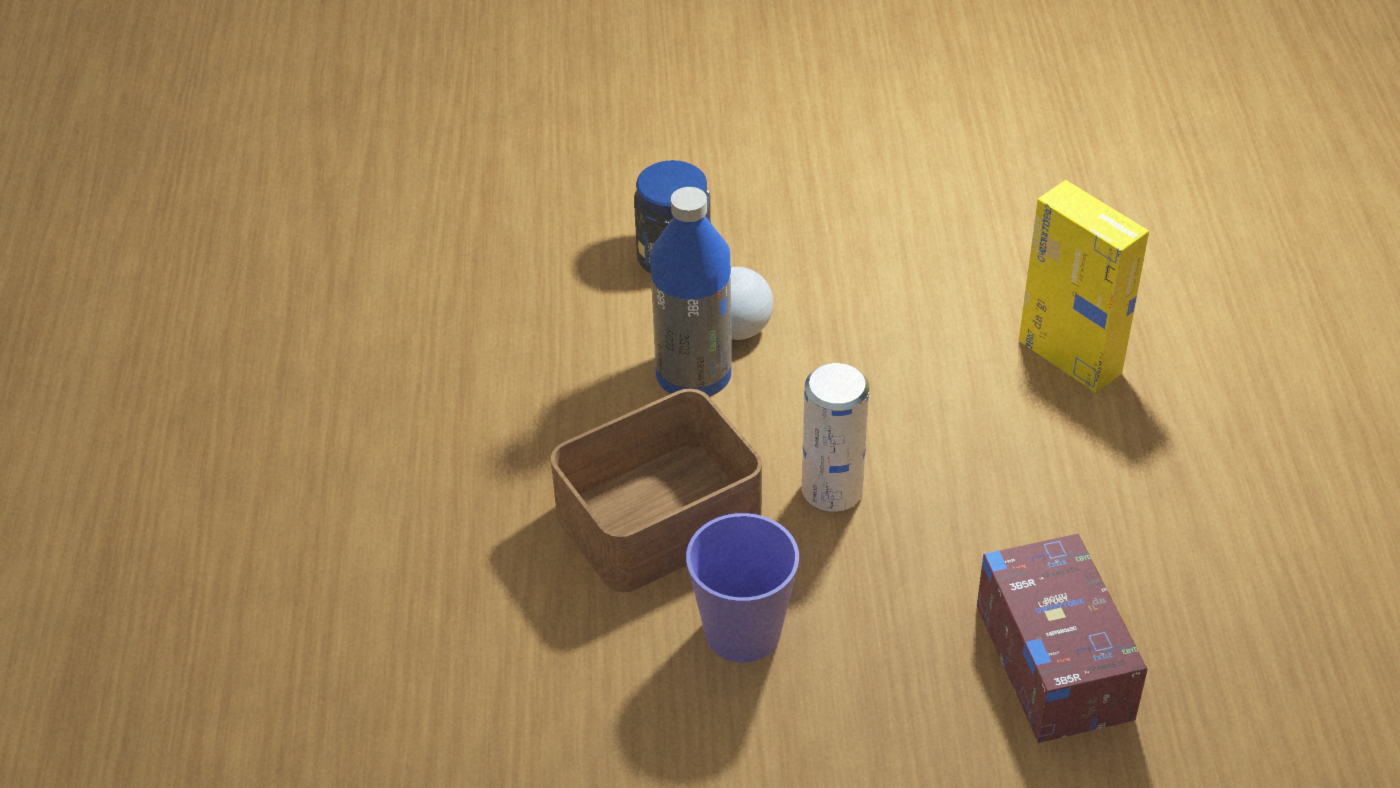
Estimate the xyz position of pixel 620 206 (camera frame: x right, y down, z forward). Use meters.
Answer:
(-0.079, -0.186, 1.998)

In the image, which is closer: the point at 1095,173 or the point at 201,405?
the point at 201,405

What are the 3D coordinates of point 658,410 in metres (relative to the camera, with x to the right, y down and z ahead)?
(-0.035, 0.014, 1.717)

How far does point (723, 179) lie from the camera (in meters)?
2.024

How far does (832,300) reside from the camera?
1.898 meters

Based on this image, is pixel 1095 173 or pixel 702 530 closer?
pixel 702 530

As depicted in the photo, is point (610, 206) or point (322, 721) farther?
point (610, 206)

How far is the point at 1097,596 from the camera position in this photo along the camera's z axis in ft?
5.122

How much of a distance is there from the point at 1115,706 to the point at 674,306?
1.646ft

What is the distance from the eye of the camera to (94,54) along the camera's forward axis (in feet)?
7.182

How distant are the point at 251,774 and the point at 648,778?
0.305 meters

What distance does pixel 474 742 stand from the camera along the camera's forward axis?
1.559 m

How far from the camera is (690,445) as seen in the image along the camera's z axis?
1768 mm

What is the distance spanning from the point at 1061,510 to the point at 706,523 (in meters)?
0.308

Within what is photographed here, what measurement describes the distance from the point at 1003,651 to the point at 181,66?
113.4cm

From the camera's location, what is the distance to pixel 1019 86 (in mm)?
2121

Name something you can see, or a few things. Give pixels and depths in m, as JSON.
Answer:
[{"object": "bin", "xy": [652, 484], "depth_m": 1.737}, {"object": "cup", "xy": [742, 571], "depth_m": 1.624}]

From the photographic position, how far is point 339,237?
6.472 ft
